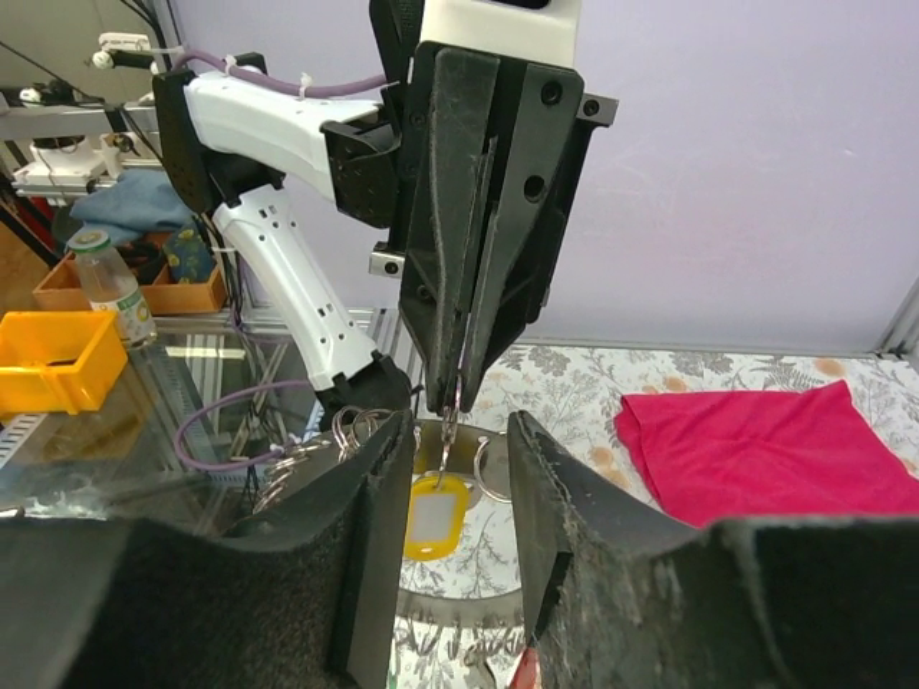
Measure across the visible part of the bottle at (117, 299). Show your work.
Real size ≈ 16.9 cm
Edge pixels: (79, 233), (144, 345)
Size in the image = √((144 - 79)² + (345 - 233)²) = 129 px
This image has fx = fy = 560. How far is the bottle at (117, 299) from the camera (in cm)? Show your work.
Depth = focal length × real size / size in the image = 560 × 16.9 / 129 = 73.4 cm
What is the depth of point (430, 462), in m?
0.178
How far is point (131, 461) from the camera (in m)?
0.651
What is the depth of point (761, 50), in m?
0.631
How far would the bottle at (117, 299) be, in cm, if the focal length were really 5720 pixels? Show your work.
Depth = focal length × real size / size in the image = 5720 × 16.9 / 129 = 749.4 cm
